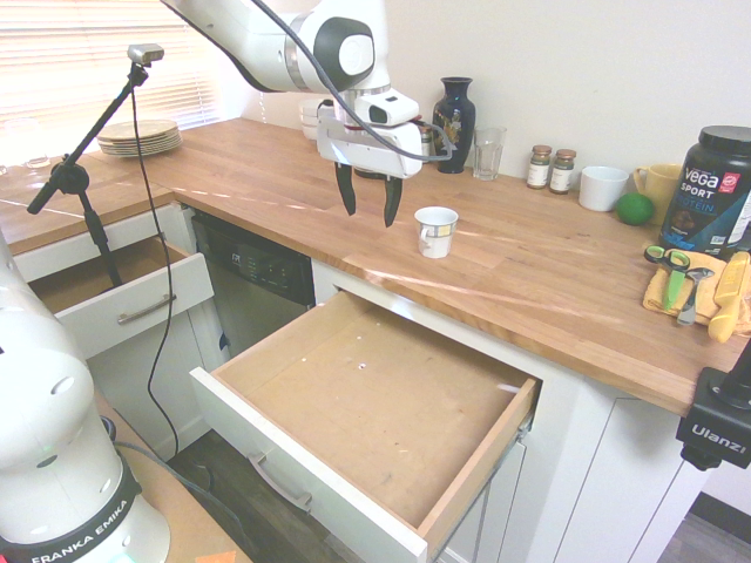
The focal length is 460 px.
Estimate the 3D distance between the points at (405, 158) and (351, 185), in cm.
15.7
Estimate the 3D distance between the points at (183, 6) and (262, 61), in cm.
12.5
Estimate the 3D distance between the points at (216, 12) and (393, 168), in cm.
30.1
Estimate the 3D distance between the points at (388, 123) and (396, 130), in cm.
1.4
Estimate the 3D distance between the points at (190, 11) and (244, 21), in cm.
9.1
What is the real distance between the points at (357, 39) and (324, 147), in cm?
22.6
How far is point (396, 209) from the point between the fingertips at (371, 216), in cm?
5.7
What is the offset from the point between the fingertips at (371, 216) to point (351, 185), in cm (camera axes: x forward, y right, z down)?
-0.4, -3.5, -5.2
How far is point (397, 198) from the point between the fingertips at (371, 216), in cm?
7.0
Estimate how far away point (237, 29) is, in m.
0.570
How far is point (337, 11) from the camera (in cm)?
56.6
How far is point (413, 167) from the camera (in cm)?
68.2
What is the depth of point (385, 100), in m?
0.660
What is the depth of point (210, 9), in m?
0.525
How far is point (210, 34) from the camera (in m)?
0.549
